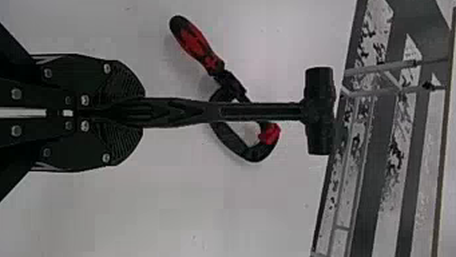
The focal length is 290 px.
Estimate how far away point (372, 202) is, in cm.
215.5
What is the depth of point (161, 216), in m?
0.307
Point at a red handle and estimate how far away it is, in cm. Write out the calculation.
Pixel: (191, 40)
Endpoints: (171, 19), (222, 70)
Size in the image = √((222 − 171)² + (70 − 19)²) = 72 px
Physical size ≈ 7.5 cm
Depth = focal length × physical size ÷ size in the image = 290 × 7.5 ÷ 72 = 30.2 cm
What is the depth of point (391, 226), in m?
2.345
